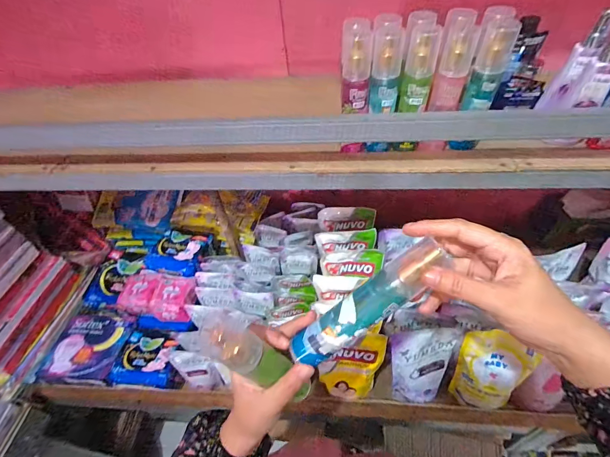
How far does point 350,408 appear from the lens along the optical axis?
2.020ft

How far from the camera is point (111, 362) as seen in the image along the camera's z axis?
0.656m

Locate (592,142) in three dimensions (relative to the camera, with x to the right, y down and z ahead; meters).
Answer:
(0.405, -0.121, 0.453)

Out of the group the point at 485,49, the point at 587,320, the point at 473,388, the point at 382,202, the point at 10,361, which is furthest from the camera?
the point at 382,202

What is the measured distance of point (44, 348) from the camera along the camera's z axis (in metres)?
0.691

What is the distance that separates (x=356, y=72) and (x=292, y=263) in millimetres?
453

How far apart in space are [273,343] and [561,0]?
75.7 centimetres

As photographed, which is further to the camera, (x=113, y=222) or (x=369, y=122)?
(x=113, y=222)

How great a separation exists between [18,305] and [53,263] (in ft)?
0.367

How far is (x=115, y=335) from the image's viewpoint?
685 millimetres

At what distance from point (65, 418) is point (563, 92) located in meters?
1.146

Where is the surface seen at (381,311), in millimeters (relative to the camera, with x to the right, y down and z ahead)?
(66, 71, 276)

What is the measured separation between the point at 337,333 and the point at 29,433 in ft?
2.646

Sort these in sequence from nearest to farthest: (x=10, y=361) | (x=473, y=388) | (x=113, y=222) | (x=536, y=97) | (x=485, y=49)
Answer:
1. (x=485, y=49)
2. (x=536, y=97)
3. (x=473, y=388)
4. (x=10, y=361)
5. (x=113, y=222)

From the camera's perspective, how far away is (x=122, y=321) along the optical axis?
71.0 centimetres

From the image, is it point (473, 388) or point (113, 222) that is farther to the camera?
point (113, 222)

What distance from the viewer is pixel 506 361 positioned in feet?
1.774

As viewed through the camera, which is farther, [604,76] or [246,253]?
[246,253]

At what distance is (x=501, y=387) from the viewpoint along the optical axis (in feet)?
1.829

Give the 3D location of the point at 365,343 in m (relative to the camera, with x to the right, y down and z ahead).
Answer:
(0.101, 0.193, 0.536)

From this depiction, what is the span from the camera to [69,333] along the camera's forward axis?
0.696m

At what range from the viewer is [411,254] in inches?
10.69

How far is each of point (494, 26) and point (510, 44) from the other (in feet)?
0.096
